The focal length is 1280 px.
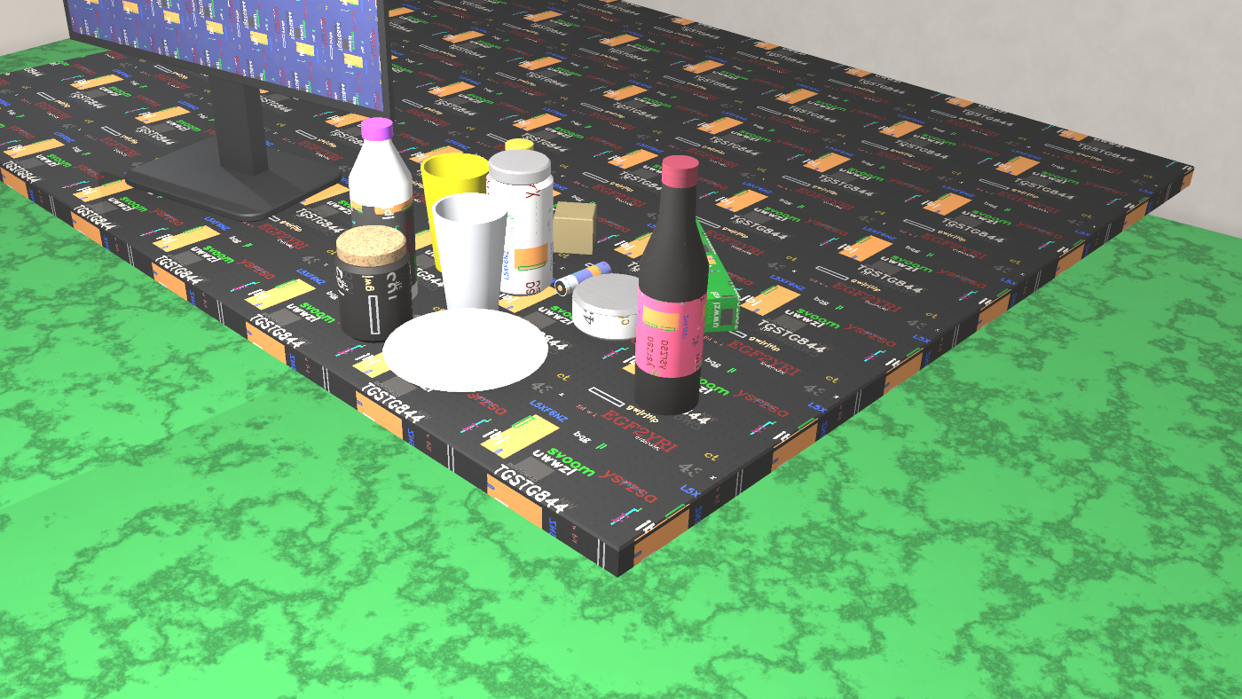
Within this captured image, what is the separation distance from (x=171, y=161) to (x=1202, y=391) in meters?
1.992

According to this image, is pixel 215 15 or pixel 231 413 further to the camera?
pixel 231 413

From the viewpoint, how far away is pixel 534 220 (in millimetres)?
1288

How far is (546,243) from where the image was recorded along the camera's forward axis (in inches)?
51.65

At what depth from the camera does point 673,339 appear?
111.0 cm

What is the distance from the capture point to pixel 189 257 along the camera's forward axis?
138.4 cm

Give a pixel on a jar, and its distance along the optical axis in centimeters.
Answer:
[373, 282], 120.2 centimeters

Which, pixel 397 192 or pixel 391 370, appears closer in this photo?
pixel 391 370

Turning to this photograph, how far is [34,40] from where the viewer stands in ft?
13.540

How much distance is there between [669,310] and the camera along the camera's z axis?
1.096 meters

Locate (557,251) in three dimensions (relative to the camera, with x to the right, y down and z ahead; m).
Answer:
(-0.070, -0.109, 1.422)

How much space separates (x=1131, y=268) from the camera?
118.91 inches

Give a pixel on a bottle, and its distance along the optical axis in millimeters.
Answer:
(672,298), 1090 millimeters

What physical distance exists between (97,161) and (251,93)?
0.246 meters

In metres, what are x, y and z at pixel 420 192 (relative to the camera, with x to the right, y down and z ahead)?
(-0.243, -0.191, 1.553)

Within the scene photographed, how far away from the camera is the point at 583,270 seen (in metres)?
1.349

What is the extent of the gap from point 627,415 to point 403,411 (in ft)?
0.656

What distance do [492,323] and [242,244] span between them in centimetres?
34.7

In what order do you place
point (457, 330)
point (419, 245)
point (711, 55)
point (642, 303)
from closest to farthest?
point (642, 303)
point (457, 330)
point (419, 245)
point (711, 55)
